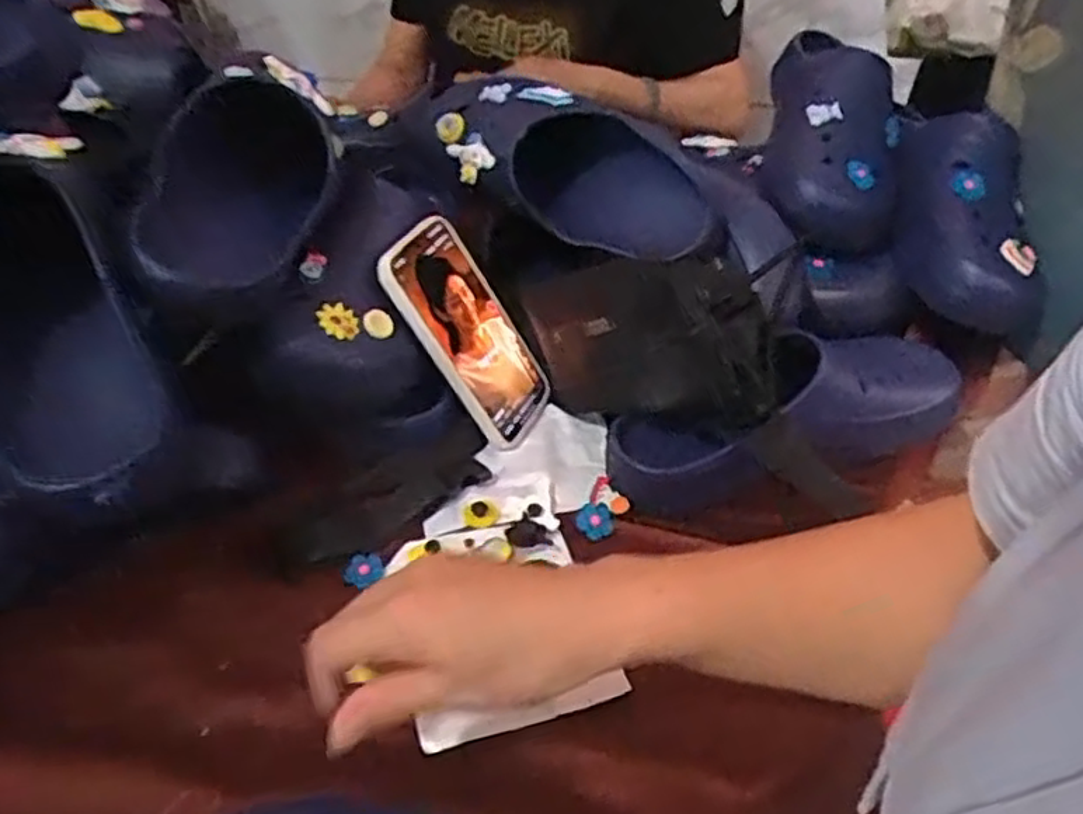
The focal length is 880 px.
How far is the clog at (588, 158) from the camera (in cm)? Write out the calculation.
Edge pixels: (421, 110), (723, 228)
Real size parallel to the image plane ~ 26.1 cm
Size in pixels = sqrt((723 - 421)**2 + (228 - 110)**2) = 324 px
Depth = focal length * real size / size in pixels = 880 * 26.1 / 324 = 70.9 cm
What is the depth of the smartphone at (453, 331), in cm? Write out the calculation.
Edge pixels: (404, 235), (528, 431)
Real size parallel to the image plane ~ 16.8 cm
Size in pixels = sqrt((528 - 404)**2 + (431 - 235)**2) = 232 px
Depth = focal length * real size / size in pixels = 880 * 16.8 / 232 = 63.7 cm
